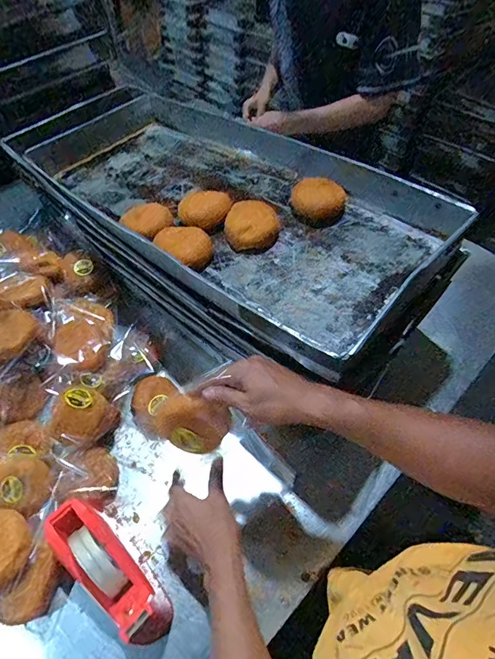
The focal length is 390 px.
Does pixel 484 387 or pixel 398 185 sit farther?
pixel 484 387

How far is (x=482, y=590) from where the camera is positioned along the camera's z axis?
11.78 inches

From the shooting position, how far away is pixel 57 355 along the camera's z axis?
0.705m

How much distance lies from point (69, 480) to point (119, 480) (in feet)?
0.256

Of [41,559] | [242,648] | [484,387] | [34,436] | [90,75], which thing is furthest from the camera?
[90,75]

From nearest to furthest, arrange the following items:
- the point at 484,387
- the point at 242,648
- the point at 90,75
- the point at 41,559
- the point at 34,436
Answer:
1. the point at 242,648
2. the point at 41,559
3. the point at 34,436
4. the point at 484,387
5. the point at 90,75

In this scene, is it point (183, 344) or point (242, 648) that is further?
point (183, 344)

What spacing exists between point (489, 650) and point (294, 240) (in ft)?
1.886

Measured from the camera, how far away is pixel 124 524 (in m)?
0.624

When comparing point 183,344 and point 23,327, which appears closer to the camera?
point 23,327

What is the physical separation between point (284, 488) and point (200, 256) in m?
0.405

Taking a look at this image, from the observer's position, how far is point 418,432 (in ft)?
1.374

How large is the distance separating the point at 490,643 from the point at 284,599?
40.1cm

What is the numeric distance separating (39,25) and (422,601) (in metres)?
1.484

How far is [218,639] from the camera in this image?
16.30 inches

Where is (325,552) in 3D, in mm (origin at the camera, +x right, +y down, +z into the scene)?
(120, 343, 605)

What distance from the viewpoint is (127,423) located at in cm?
71.7

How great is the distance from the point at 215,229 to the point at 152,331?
0.264 meters

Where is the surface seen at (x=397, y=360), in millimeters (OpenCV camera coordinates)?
(301, 61, 791)

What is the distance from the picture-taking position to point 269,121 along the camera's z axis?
3.389 ft

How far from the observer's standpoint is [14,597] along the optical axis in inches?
21.01

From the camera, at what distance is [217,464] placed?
57.2 cm

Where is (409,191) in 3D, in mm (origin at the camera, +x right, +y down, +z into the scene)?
(274, -234, 669)
